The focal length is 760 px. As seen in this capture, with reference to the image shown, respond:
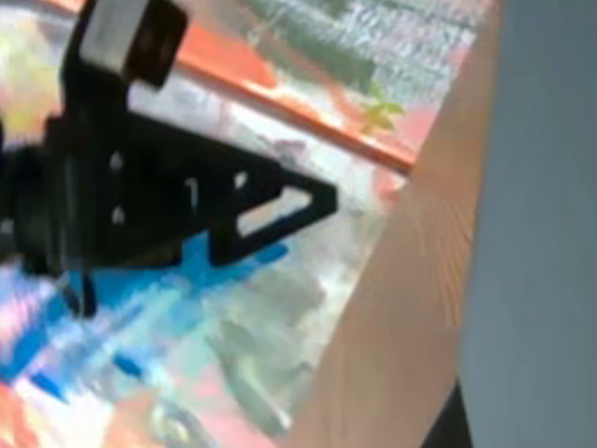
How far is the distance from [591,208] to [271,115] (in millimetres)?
1118

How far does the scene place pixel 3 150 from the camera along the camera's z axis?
0.375 m

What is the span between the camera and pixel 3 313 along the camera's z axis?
4.548 ft

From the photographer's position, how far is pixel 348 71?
1.209 metres

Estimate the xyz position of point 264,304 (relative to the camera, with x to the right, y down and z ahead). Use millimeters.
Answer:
(-56, 145, 1351)

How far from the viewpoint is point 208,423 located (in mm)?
1442

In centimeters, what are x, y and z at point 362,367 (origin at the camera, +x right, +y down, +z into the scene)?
(7.0, 15.4, 79.7)

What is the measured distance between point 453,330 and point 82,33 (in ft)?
1.089

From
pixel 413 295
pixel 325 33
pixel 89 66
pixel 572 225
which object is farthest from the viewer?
pixel 325 33

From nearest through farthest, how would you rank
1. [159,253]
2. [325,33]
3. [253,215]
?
1. [159,253]
2. [253,215]
3. [325,33]

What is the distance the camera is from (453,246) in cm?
64.7

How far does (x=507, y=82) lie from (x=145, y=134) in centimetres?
16.2

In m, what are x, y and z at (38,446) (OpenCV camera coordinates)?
(-0.495, 0.431, 1.480)

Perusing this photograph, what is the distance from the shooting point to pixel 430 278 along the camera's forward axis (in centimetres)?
67.9

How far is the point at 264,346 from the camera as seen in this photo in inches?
54.30

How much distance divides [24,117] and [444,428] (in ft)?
3.714

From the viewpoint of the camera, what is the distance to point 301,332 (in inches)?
53.63

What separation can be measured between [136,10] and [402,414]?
0.377 m

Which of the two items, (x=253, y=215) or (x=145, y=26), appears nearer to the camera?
(x=145, y=26)

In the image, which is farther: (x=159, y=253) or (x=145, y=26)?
(x=145, y=26)

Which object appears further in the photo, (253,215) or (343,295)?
(343,295)

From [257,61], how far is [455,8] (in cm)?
31.5

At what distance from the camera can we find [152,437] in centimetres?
145.9
